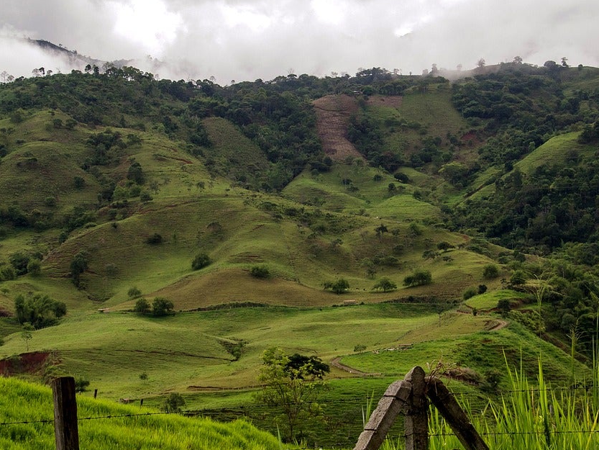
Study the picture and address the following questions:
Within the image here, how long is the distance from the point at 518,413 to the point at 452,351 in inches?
2085

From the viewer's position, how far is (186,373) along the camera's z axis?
69.6 metres

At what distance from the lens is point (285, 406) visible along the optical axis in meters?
42.7

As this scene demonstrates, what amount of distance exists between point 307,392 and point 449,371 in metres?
41.9

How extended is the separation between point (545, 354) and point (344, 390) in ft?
45.7

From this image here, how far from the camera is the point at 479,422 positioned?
624 cm

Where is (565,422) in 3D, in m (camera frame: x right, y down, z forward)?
(1.93, 1.44, 5.68)

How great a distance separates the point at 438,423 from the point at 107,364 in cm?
6957

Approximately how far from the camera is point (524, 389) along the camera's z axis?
6116 millimetres

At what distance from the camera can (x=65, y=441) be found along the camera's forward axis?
14.4ft

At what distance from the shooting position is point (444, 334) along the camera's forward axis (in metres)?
71.5

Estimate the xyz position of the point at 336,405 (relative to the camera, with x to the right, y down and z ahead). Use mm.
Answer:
(2378, 11590, 50068)

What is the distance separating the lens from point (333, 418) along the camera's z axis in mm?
46436

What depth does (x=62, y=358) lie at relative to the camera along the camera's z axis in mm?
70170

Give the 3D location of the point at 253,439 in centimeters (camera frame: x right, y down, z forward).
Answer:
(-115, 532, 1923)

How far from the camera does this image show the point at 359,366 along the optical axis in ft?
209

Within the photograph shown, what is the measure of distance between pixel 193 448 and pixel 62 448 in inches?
484

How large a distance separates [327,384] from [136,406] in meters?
24.7
